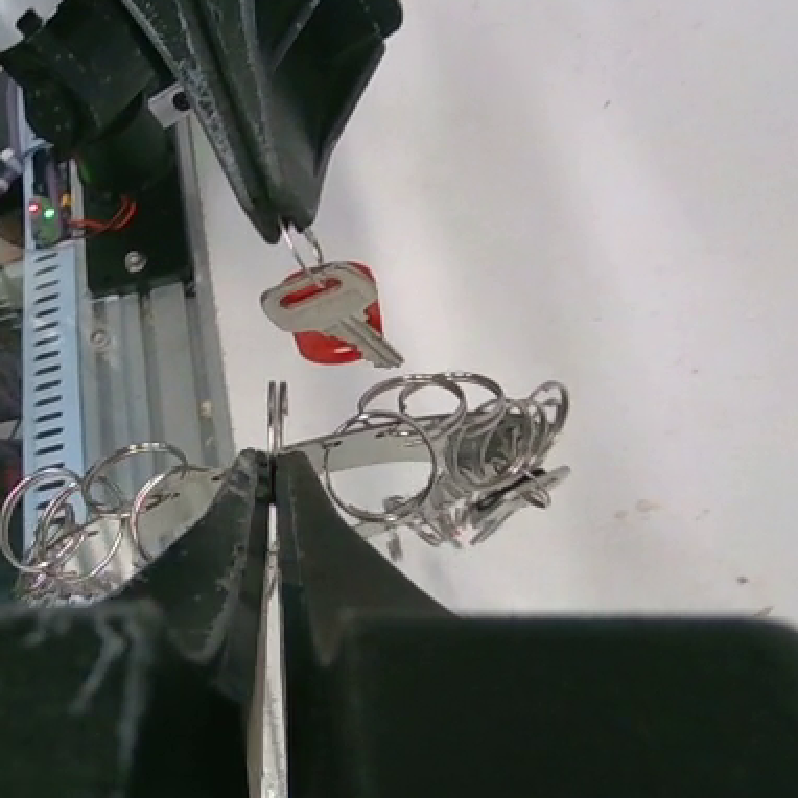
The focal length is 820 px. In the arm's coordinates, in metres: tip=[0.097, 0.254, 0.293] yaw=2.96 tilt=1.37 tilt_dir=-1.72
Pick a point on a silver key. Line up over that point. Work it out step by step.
Silver key: pixel (333, 312)
Where the gripper would land: (382, 673)
Offset right in the image: about 0.009 m, after correcting for the viewing angle (in raw pixels, the point is left of the landing spot)
Offset up in the image: about 0.043 m
Image right, in the arm's axes = (cos(yaw), sin(yaw)) = (cos(2.96), sin(2.96)) = (-0.984, 0.181)
Image up, in the arm's axes = (-sin(yaw), cos(yaw)) = (-0.181, -0.984)
Move = offset right * image right + offset up * image up = 0.009 * (-0.984, 0.181) + 0.043 * (-0.181, -0.984) = (-0.017, -0.041) m
Goal = tip + move = (0.097, 0.254) + (-0.017, -0.041) = (0.080, 0.213) m
Length of the move = sqrt((-0.017)^2 + (-0.041)^2) = 0.044 m
Lined up already (within 0.02 m)? 0.044 >= 0.02, so no
